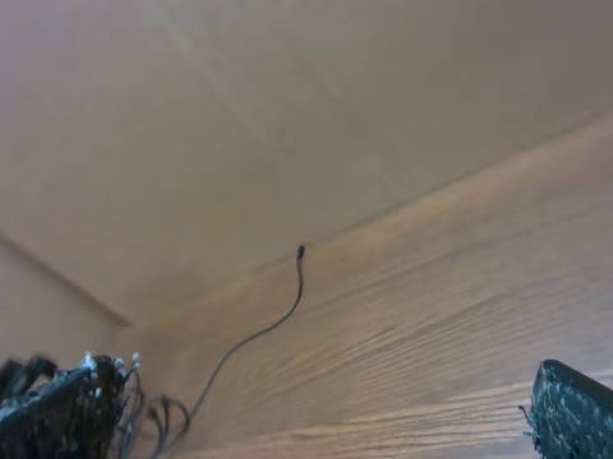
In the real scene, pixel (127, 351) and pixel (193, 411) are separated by 0.413 metres, point to point.
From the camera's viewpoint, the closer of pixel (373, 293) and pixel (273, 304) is pixel (373, 293).
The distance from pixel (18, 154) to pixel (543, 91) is 0.922 metres.
